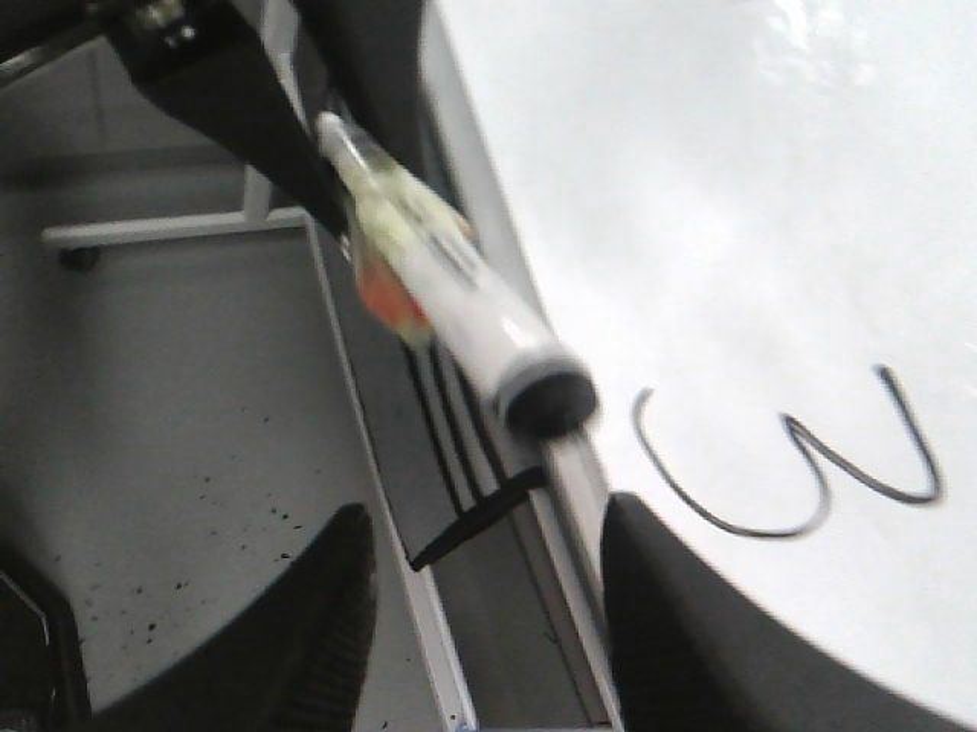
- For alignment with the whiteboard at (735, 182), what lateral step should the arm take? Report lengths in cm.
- Right by 9.4 cm
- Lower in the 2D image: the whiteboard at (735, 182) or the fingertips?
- The fingertips
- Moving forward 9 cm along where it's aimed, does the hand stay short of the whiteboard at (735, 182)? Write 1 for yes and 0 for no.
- 1
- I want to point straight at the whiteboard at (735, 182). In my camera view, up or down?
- Up
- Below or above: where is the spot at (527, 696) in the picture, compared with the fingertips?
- Below
